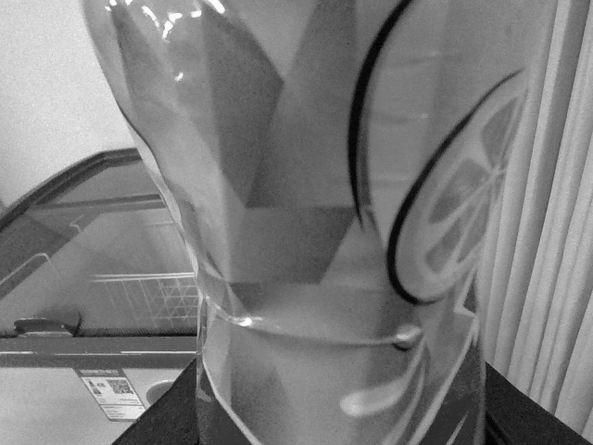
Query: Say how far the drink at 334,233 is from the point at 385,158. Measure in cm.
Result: 1.3 cm
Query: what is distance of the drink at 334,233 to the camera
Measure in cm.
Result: 5.6 cm
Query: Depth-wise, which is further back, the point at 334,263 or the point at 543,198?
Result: the point at 543,198
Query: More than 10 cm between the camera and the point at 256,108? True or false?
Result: false
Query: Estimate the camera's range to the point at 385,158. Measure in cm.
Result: 5.4 cm
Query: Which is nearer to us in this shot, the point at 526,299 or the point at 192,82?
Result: the point at 192,82
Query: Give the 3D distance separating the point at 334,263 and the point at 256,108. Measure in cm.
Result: 2.6 cm
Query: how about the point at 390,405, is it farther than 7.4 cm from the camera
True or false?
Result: false
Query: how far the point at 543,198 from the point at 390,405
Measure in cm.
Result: 45.4 cm
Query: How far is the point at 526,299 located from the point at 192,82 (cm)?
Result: 53.9 cm
